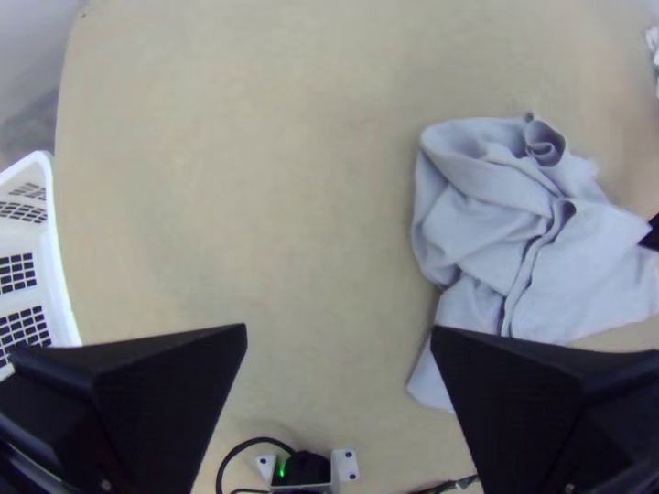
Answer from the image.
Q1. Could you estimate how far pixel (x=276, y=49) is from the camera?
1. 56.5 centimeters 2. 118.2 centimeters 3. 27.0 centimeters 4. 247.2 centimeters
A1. 3. 27.0 centimeters

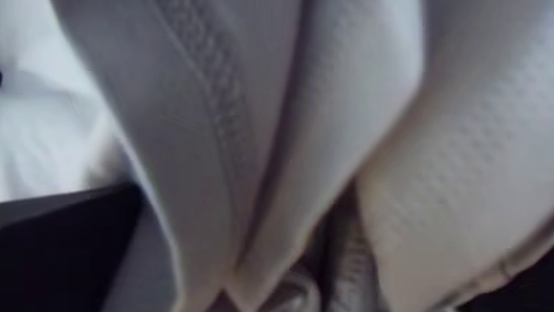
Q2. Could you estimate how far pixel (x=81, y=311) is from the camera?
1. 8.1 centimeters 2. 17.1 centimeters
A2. 1. 8.1 centimeters

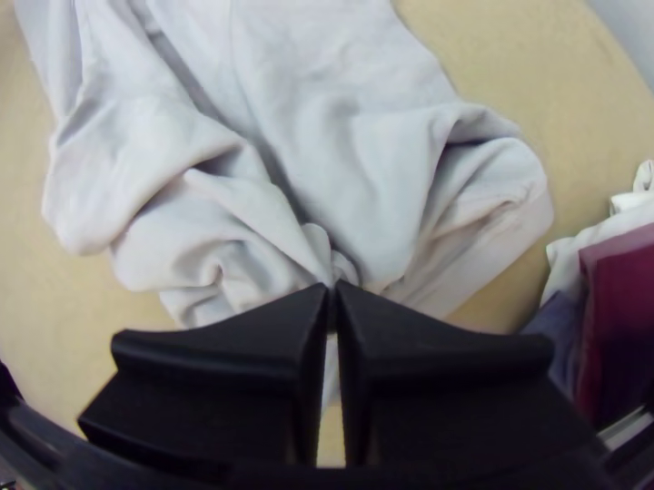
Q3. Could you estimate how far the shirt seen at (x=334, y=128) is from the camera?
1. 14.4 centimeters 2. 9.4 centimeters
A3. 1. 14.4 centimeters

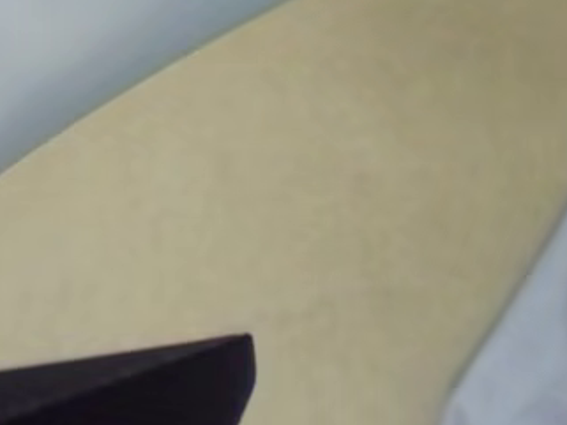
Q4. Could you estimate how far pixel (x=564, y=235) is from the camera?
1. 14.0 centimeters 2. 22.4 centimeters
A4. 2. 22.4 centimeters

